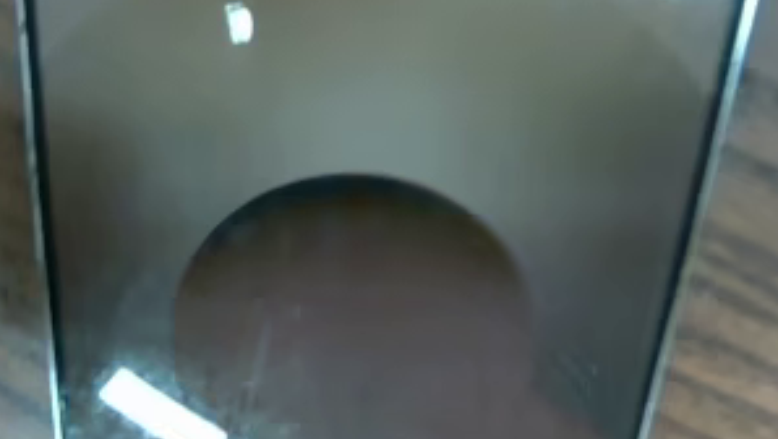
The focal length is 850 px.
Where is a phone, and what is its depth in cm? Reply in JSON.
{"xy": [379, 105], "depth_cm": 10.6}
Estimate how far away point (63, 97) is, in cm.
10.5
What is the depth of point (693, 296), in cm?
11.5
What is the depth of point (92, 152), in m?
0.11
